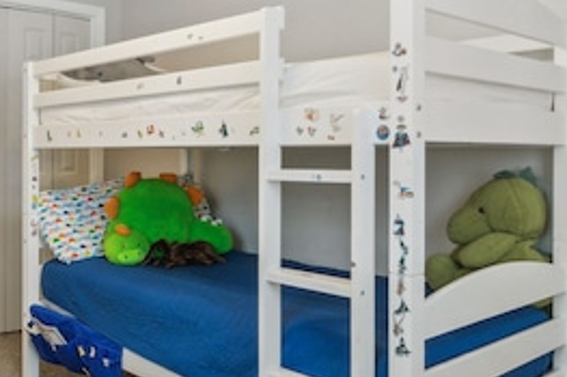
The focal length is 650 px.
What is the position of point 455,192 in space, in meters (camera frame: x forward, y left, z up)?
(2.63, -0.62, -0.01)

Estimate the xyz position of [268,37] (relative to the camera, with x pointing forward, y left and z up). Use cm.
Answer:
(185, 5, 43)

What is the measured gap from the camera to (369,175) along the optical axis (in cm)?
161

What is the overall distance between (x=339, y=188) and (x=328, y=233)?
21 centimetres

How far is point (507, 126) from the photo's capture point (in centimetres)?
195

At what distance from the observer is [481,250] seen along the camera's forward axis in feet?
7.47

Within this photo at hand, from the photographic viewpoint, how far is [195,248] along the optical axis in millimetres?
2838

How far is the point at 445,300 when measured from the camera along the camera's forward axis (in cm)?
173

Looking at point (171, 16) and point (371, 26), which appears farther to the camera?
point (171, 16)

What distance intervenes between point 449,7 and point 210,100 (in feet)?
2.53

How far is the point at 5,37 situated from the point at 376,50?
2128mm

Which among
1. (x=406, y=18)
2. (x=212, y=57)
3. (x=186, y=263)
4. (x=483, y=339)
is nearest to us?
(x=406, y=18)

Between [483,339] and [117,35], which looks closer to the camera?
[483,339]

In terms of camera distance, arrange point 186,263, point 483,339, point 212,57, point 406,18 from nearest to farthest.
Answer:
point 406,18, point 483,339, point 186,263, point 212,57

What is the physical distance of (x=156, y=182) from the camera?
307 cm

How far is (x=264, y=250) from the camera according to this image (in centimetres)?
183

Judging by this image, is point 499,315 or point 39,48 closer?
point 499,315

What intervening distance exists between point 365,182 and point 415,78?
0.26 meters

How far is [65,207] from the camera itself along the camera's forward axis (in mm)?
2916

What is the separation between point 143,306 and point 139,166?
173cm

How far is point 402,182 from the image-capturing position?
5.21ft

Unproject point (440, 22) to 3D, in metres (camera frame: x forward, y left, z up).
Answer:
(2.63, -0.58, 0.64)

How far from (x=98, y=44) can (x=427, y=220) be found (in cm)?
235
